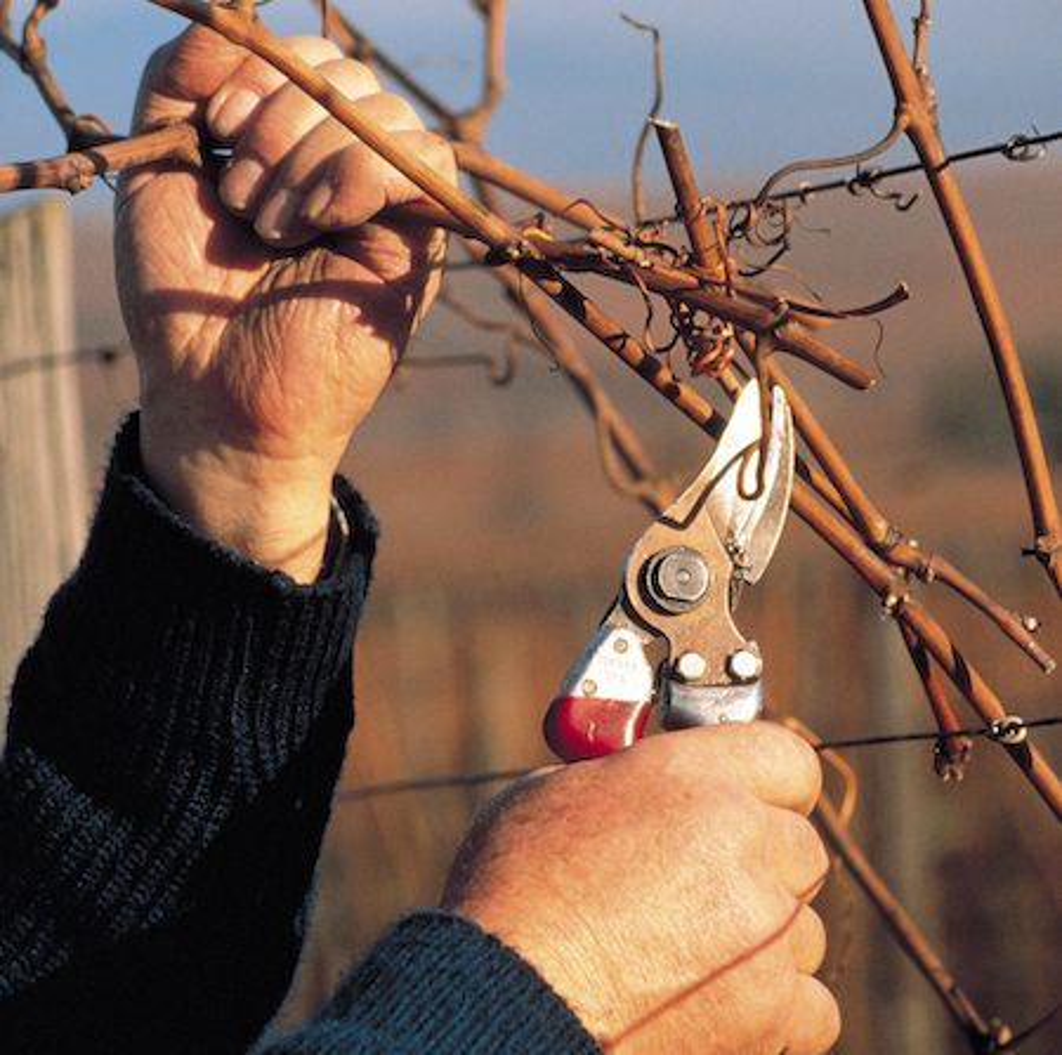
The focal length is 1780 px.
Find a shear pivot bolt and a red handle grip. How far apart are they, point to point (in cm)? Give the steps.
Shear pivot bolt: at (678, 579), depth ≈ 46.0 cm
Red handle grip: at (593, 725), depth ≈ 46.0 cm
Offset in the image plane ≈ 4.4 cm
Depth offset = 46.0 − 46.0 = 0.0 cm
Total distance = √(offset in the image plane² + depth offset²) = √(4.4² + 0.0²) = 4.4 cm
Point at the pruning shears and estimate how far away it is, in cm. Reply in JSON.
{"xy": [687, 598], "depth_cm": 45.9}
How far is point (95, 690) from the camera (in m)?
0.504
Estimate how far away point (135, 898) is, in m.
0.497
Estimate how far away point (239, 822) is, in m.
0.497
